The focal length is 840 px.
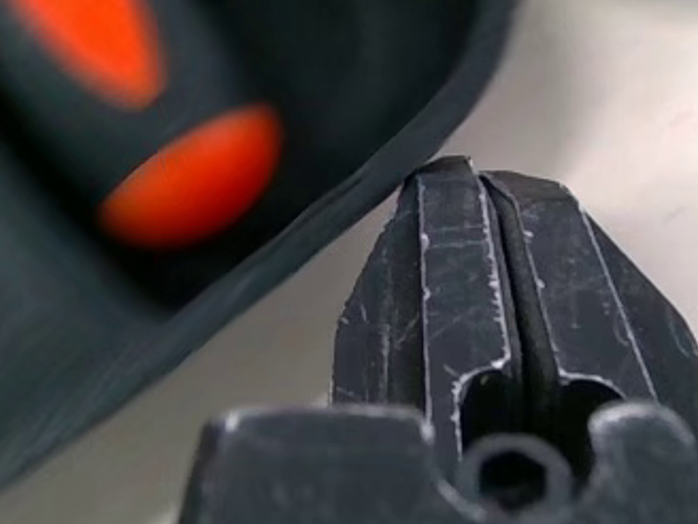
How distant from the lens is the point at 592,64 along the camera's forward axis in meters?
0.126

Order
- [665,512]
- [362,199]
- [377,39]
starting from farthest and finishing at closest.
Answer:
[377,39] > [362,199] > [665,512]

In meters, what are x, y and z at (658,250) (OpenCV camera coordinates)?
(0.045, -0.002, 0.121)

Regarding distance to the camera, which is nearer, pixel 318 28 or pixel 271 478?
pixel 271 478

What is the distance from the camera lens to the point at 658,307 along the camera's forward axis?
71 millimetres

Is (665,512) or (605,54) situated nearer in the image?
(665,512)

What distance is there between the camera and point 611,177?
12.3cm

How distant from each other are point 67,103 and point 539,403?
0.066m

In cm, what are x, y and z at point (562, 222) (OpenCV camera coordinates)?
(2.1, -0.4, 8.0)

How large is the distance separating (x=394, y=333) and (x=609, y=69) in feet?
0.245

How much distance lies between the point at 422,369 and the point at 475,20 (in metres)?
0.058

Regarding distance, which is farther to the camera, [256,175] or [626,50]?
[626,50]

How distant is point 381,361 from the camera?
0.226ft

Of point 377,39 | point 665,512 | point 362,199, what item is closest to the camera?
point 665,512

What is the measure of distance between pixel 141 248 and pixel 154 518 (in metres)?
0.034

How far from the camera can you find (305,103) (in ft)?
0.397

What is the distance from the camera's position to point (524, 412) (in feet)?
0.221

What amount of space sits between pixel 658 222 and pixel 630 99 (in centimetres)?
1.9

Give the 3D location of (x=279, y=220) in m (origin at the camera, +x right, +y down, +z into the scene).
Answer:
(-0.009, -0.006, 0.115)

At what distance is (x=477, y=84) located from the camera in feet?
0.330

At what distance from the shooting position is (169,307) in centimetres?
10.5

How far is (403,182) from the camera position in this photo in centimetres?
9.4
